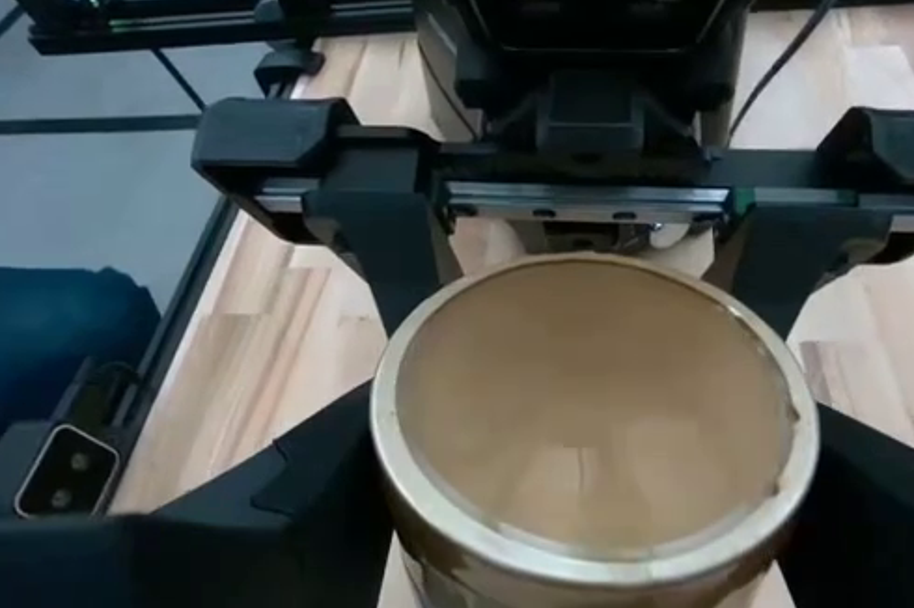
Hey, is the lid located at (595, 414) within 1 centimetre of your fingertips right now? no
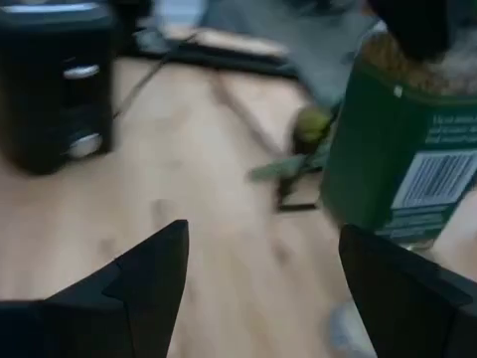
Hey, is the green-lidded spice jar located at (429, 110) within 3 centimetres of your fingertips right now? no
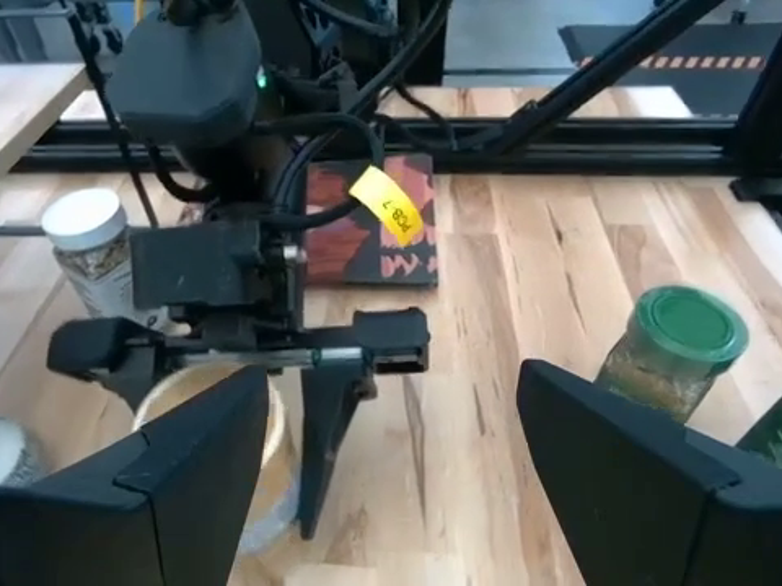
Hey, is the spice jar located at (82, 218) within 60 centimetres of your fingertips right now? yes
